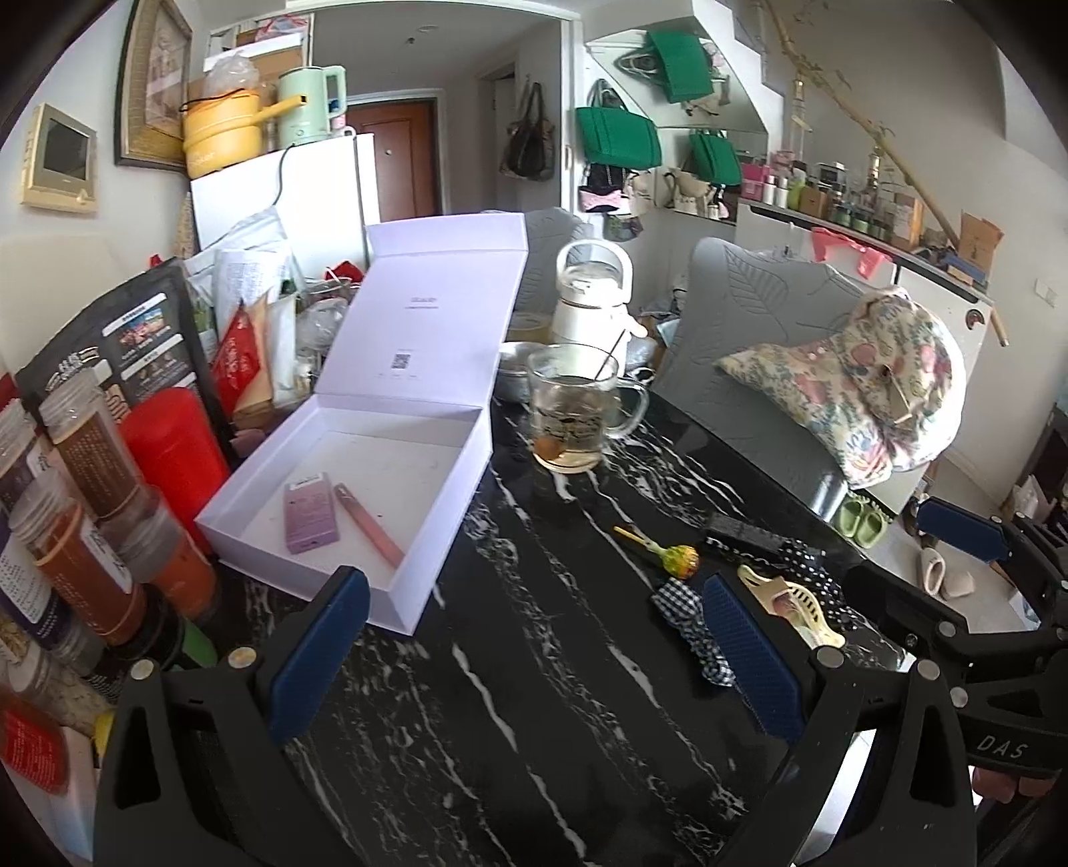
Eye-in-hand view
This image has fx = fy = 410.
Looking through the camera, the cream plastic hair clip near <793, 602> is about 24 centimeters away.
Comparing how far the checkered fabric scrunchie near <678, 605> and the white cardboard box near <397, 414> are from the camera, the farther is the white cardboard box.
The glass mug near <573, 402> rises 11 centimeters from the work surface.
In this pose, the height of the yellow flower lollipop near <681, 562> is 3 centimeters.
